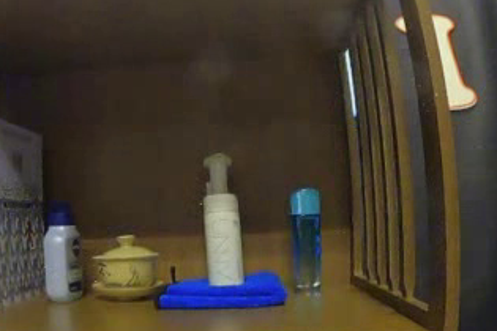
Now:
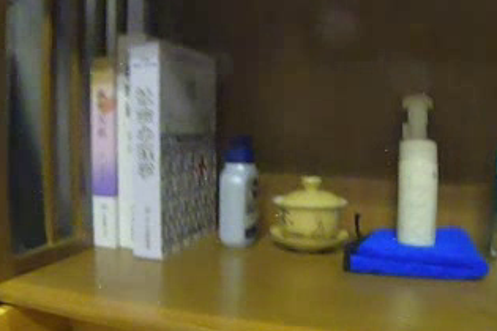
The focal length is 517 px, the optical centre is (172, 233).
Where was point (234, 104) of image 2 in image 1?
[56, 178]
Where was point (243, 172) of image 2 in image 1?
[64, 233]
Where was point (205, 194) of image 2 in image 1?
[34, 257]
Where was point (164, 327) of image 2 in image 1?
out of view
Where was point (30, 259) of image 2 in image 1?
out of view
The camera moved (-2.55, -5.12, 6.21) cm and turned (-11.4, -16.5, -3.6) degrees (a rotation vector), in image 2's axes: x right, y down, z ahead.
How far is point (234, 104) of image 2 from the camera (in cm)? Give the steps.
Same point in image 1: (56, 178)
Lens distortion: too large to triangulate
Depth ~ 65.8 cm
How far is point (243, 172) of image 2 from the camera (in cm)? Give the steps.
Same point in image 1: (64, 233)
Lens distortion: too large to triangulate
Depth ~ 54.1 cm
